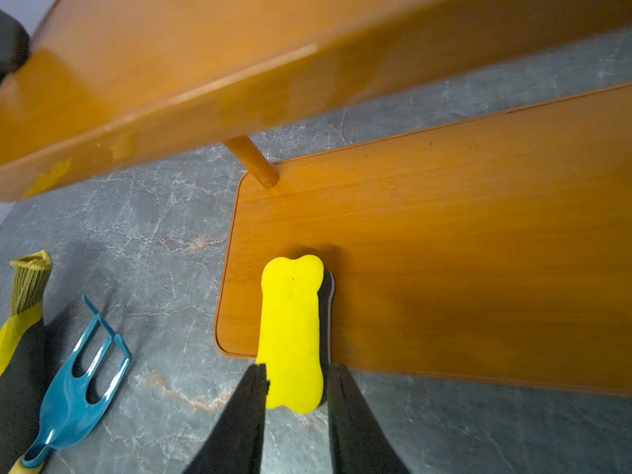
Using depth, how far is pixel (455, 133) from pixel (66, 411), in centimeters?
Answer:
It comes to 34.1 cm.
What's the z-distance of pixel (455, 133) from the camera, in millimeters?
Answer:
About 175 mm from the camera.
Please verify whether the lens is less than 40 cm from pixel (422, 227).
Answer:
yep
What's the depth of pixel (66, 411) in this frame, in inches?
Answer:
It's roughly 7.7 in from the lens.
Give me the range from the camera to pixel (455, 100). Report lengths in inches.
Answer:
7.4 in or so.
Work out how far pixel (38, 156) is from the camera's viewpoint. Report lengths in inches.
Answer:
Somewhere near 2.5 in.
